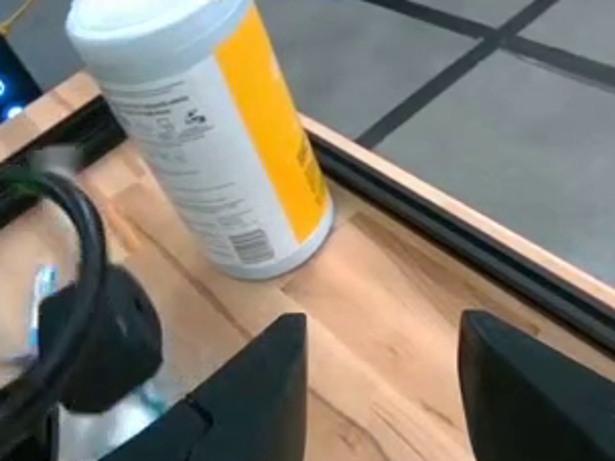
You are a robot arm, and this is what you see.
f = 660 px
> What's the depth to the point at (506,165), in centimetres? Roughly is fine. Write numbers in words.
one hundred sixty-five centimetres
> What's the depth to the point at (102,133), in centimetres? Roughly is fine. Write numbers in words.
sixty-eight centimetres
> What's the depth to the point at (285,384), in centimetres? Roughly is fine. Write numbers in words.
eight centimetres
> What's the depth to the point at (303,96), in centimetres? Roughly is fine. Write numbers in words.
two hundred ten centimetres
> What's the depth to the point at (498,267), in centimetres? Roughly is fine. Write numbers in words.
forty-two centimetres
